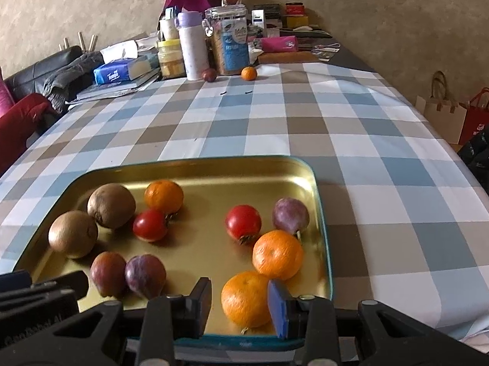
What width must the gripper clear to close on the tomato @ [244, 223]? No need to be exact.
3 cm
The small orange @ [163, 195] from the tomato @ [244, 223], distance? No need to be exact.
9 cm
